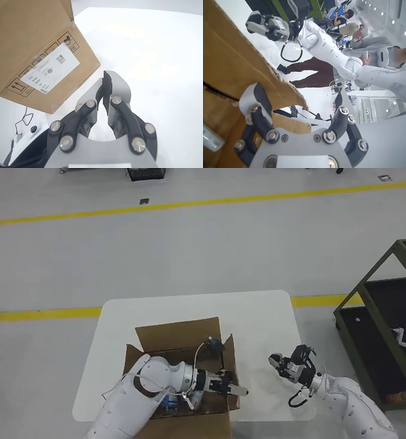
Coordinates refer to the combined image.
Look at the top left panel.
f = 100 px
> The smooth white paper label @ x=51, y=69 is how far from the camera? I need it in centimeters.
Looks like 24.7 cm.
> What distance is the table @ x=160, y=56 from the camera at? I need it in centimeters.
Estimated at 25.8 cm.
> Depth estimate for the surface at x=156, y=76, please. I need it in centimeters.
23.6 cm or so.
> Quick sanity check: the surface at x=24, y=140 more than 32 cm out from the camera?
yes
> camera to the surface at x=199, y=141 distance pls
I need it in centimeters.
Around 14.9 cm.
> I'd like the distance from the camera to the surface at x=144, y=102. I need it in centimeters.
Close to 22.0 cm.
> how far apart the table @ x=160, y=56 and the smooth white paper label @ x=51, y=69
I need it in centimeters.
Roughly 30.1 cm.
